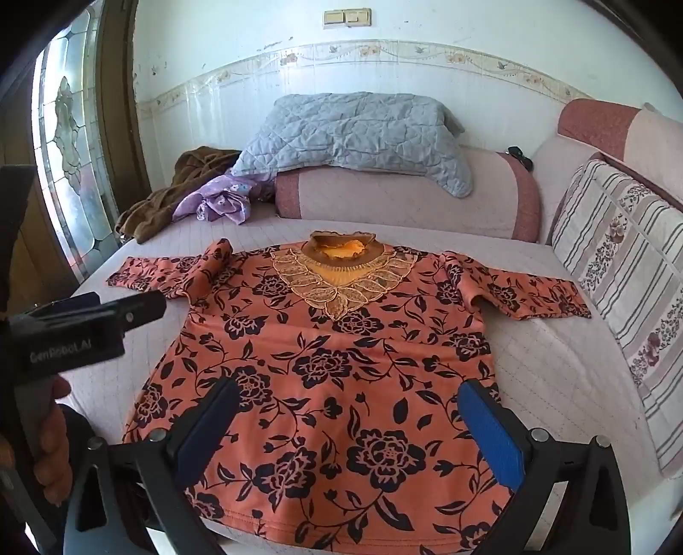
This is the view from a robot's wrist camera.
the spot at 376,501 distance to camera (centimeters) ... 20
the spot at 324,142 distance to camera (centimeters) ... 58
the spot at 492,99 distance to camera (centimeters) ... 62
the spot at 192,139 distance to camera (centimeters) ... 92
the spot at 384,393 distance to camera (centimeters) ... 30
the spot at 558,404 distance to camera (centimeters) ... 26
